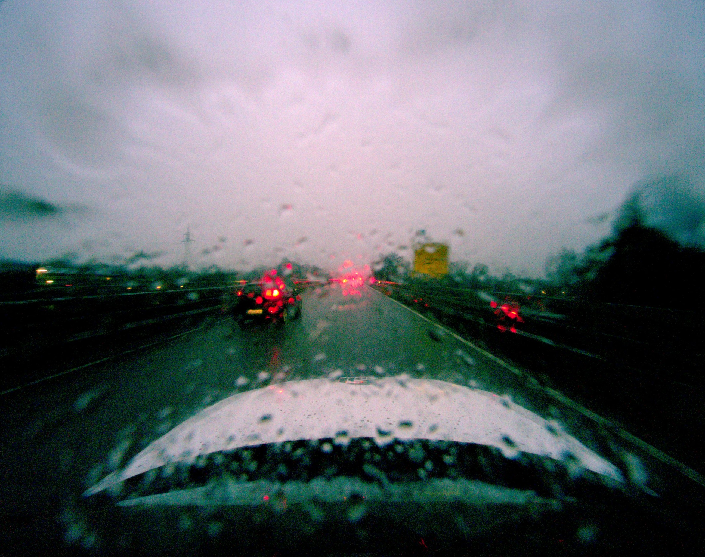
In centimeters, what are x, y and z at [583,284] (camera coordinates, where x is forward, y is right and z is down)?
(2277, 1947, 67)

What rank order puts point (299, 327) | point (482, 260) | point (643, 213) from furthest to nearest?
1. point (643, 213)
2. point (482, 260)
3. point (299, 327)

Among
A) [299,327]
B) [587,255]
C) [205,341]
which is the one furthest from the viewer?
[587,255]

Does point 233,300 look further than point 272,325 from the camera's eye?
No

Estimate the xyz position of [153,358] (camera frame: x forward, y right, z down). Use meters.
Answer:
(5.19, -4.01, 1.57)

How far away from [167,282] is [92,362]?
1651 centimetres

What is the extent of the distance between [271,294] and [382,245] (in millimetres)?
12882

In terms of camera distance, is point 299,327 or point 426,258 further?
point 426,258

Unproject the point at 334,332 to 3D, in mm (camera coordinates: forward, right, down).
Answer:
(7342, -640, 1518)

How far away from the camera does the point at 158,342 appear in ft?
21.3

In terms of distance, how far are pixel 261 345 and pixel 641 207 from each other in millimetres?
49036

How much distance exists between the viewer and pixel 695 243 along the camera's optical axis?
32.4m

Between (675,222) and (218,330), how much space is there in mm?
50296

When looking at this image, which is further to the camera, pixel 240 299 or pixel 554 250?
pixel 554 250

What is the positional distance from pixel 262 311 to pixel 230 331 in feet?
3.19

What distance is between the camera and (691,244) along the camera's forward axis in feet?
106

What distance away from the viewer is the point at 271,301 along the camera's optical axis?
7.43m

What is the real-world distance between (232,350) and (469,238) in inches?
650

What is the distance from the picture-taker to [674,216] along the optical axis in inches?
1275

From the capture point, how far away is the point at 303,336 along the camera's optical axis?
6811 mm

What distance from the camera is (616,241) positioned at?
129 feet

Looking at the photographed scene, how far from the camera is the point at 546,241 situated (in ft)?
79.3

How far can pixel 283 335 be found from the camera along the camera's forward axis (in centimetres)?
726
